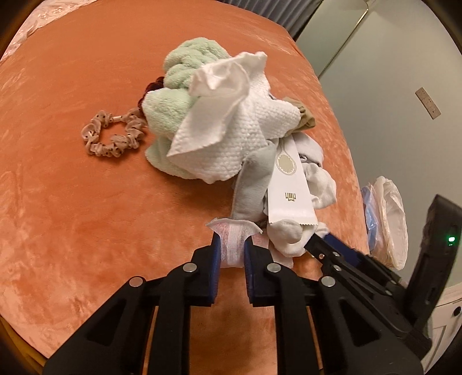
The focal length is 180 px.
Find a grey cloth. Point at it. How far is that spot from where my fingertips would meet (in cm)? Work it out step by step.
Where the fingertips would meet: pixel (231, 233), depth ≈ 13.1 cm
Grey cloth: pixel (254, 177), depth ≈ 13.2 cm
Ahead = object depth - fingertip depth = 13.2 - 13.1 = 0.1 cm
Right of the fingertips ≈ 1.7 cm
Down from the fingertips ≈ -4.2 cm
Distance = sqrt(ahead^2 + right^2 + down^2) = sqrt(0.1^2 + 1.7^2 + (-4.2)^2) = 4.5 cm
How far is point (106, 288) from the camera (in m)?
0.108
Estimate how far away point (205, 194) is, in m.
0.182
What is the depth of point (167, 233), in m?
0.152
